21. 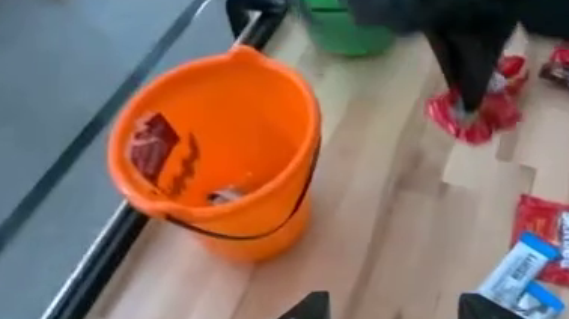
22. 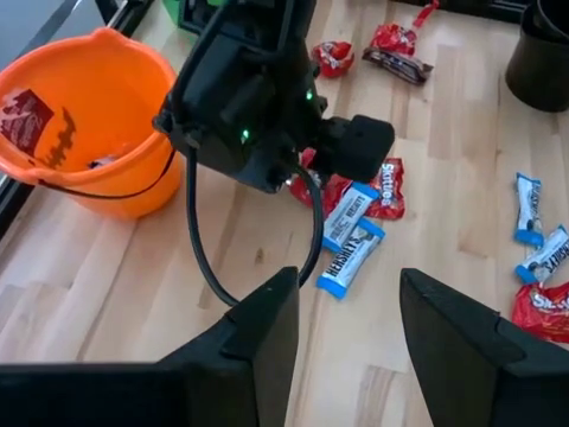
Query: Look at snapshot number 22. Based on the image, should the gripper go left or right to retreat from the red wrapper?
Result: Left
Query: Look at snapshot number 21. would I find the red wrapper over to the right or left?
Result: Right
